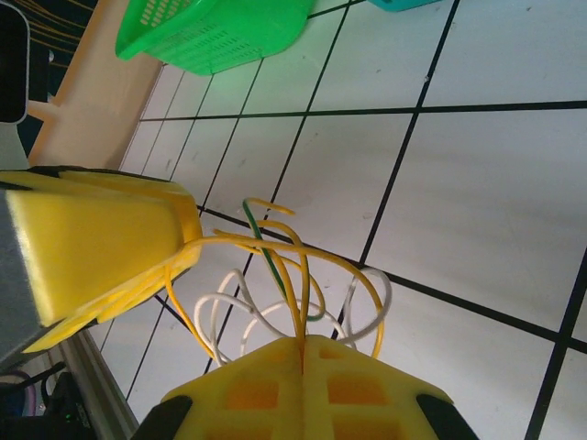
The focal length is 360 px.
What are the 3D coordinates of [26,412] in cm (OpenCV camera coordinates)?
(-38.0, 26.8, 51.1)

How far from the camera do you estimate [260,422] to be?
0.06 m

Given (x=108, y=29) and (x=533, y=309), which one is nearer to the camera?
(x=533, y=309)

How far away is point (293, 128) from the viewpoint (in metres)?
0.30

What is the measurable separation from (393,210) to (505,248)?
6.3 centimetres

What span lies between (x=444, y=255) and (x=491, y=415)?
71 millimetres

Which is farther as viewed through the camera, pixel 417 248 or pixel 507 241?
pixel 417 248

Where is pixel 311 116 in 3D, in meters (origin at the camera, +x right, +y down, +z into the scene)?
(0.014, -0.084, 0.285)

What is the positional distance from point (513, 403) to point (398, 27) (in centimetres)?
23.3

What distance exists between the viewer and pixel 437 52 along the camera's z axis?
0.723 ft

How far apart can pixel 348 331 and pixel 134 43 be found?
334mm

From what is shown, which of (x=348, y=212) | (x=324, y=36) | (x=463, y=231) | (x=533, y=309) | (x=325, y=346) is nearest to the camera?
(x=325, y=346)

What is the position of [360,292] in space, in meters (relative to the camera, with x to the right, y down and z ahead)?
(0.038, 0.039, 0.206)

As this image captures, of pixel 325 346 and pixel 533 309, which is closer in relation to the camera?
pixel 325 346

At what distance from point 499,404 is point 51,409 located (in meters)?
0.49

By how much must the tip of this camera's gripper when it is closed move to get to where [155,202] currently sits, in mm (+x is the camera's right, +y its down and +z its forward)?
(-39, -40, 4)

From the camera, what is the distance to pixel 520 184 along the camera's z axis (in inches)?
6.49

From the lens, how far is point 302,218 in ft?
0.84

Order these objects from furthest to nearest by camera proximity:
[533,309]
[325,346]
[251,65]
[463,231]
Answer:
[251,65], [463,231], [533,309], [325,346]

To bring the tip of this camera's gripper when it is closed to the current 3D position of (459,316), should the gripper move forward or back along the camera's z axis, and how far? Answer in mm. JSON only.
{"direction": "forward", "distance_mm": 73}

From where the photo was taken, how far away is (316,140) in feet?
0.89

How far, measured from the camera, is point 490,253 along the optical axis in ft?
0.54

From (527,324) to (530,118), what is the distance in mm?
96

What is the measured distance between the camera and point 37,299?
8.5 centimetres

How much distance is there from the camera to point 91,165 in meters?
0.62

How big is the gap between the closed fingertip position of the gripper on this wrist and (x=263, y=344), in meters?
0.16

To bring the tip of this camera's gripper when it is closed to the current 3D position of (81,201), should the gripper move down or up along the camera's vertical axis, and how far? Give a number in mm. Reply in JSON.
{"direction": "up", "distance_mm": 40}
